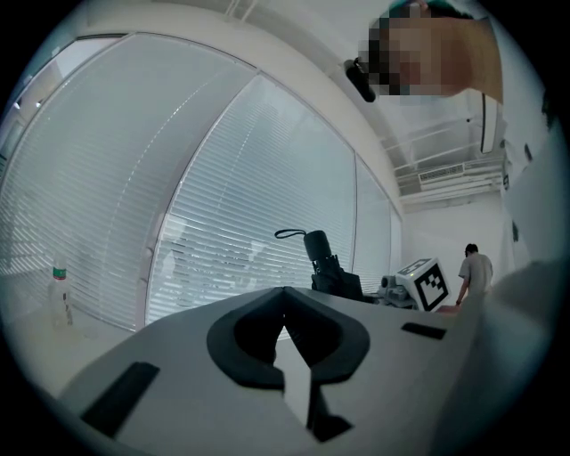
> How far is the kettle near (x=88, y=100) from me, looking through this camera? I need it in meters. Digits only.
not in the image
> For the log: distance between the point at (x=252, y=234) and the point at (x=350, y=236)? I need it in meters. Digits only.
0.766
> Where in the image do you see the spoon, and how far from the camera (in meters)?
not found
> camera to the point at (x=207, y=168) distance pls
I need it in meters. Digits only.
0.438
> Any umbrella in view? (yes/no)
yes
